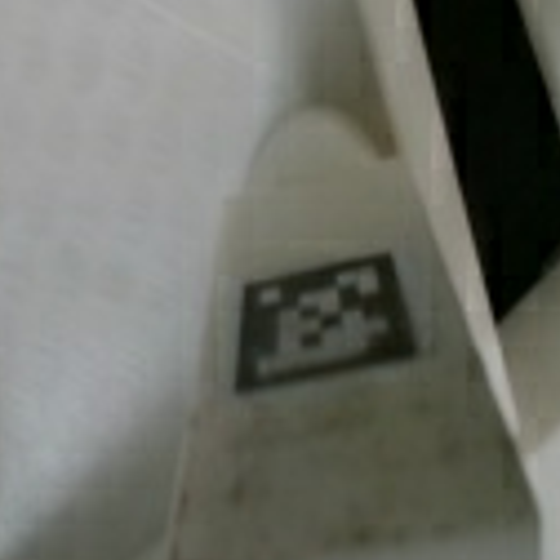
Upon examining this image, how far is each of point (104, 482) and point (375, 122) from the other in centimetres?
7.1

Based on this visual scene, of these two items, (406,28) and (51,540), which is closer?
(406,28)

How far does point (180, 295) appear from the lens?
14.3 cm

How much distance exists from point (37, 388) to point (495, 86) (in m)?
0.098

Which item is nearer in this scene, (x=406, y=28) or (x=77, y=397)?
(x=406, y=28)

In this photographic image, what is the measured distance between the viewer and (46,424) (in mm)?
147

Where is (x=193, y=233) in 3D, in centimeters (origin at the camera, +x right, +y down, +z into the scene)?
(-1.7, -0.5, 14.0)

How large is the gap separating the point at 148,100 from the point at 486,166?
0.217 feet

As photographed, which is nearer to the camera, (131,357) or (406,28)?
(406,28)

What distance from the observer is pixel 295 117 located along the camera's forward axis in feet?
0.440

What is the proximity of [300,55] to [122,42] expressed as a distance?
0.034 m

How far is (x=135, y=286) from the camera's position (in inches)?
5.61

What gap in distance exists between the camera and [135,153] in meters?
0.137

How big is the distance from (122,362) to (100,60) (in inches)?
1.40

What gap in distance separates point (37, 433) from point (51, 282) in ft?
0.064

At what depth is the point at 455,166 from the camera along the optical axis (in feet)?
0.453

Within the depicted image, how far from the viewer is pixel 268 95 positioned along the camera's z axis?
0.441 feet

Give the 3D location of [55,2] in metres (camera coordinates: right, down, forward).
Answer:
(-0.042, -0.029, 0.131)

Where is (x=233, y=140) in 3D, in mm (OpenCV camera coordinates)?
(-9, -15, 136)

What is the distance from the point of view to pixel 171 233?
0.140 metres

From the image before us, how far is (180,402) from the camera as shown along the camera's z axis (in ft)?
0.482
